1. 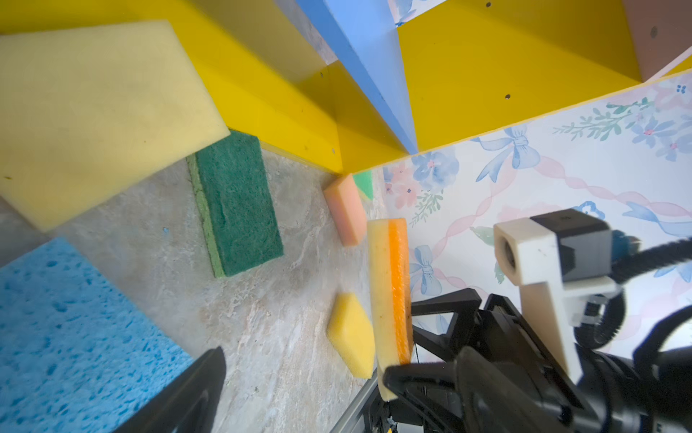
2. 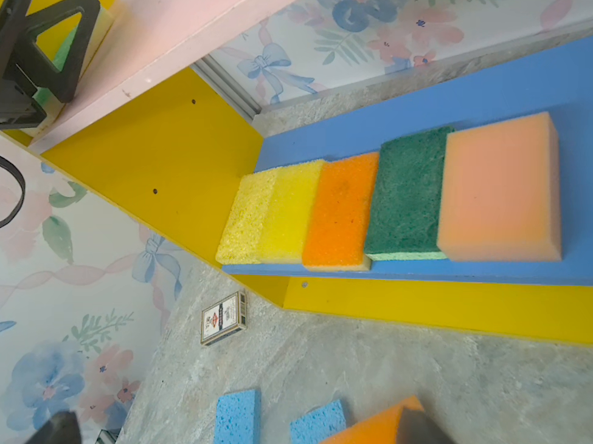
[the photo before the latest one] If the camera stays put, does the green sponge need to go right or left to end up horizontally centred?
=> Right
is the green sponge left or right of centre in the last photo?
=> Right
